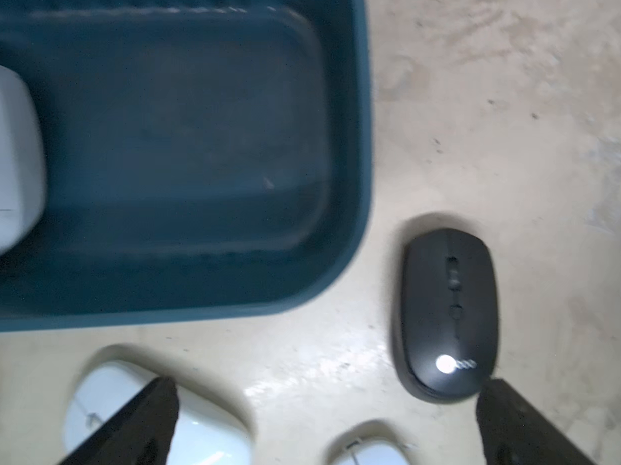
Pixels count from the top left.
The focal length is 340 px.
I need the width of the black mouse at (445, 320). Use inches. 2.3 inches.
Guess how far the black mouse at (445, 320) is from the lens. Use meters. 0.185 meters.
